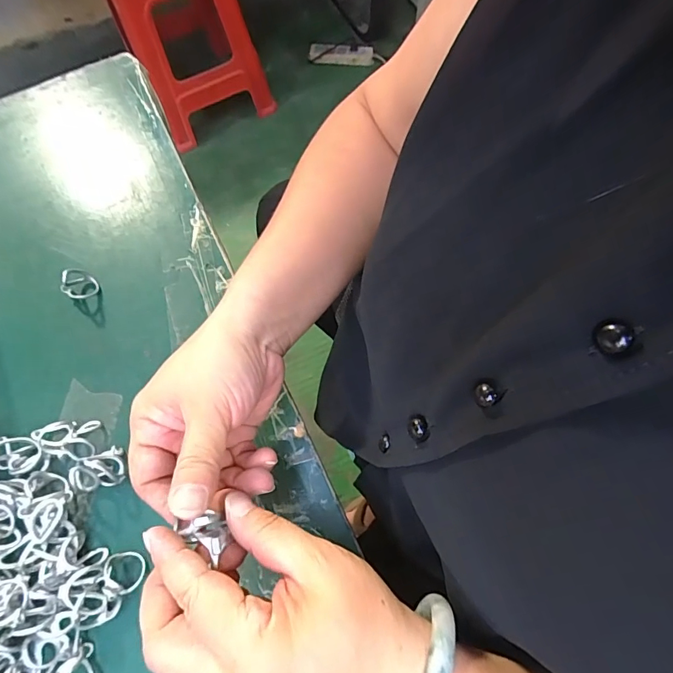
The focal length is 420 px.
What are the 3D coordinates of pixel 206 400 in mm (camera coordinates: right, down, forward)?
(-66, 32, 213)

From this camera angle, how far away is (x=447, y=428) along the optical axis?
182 mm

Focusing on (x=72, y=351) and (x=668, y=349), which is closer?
(x=668, y=349)

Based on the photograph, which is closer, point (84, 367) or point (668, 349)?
point (668, 349)

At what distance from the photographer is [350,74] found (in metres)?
1.601

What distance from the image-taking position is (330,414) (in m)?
0.336

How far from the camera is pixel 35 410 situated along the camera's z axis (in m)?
0.318

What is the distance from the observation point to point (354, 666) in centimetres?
16.9

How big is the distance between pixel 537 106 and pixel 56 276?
0.375 metres

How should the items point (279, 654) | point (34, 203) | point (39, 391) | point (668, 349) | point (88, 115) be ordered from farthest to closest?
point (88, 115), point (34, 203), point (39, 391), point (279, 654), point (668, 349)

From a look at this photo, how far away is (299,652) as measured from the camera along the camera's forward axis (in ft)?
0.535

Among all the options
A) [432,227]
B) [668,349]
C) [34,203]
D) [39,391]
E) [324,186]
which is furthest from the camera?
[34,203]

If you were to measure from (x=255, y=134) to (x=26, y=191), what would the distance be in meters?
1.167

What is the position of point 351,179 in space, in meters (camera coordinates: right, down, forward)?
(0.010, -0.108, 0.291)

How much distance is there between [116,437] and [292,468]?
0.132 metres

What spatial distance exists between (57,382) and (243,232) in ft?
3.190

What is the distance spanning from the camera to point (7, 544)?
268 millimetres

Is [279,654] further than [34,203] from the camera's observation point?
No

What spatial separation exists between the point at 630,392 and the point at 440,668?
140mm

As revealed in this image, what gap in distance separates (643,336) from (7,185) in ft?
1.676

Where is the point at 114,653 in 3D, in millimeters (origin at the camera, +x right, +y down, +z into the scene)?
(-136, 194, 258)

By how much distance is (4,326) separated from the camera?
0.345 metres

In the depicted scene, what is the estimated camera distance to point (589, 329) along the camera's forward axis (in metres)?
0.135
